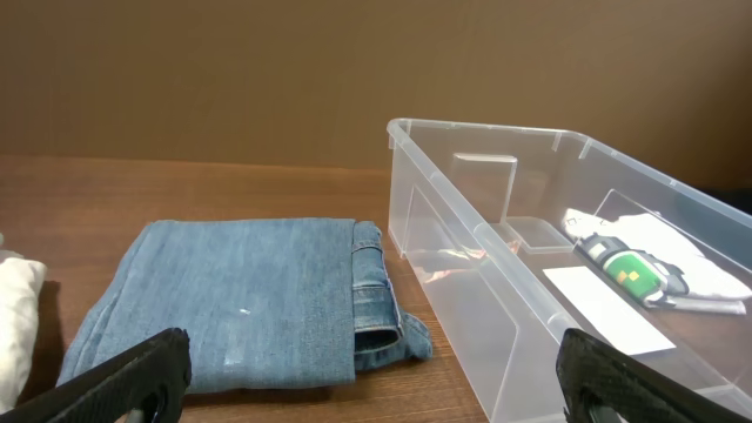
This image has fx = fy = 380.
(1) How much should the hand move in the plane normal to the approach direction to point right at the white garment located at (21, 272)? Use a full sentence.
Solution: It's 27.9 cm to the left and 10.0 cm down in the gripper's frame.
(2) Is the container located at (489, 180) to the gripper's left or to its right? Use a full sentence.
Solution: With respect to the fingers, the container located at (489, 180) is located on the right.
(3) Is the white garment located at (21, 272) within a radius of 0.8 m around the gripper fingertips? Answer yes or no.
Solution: yes
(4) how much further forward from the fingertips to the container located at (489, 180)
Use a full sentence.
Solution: Looking down the gripper's axis, the fingertips are behind the container located at (489, 180) by 39.0 cm.
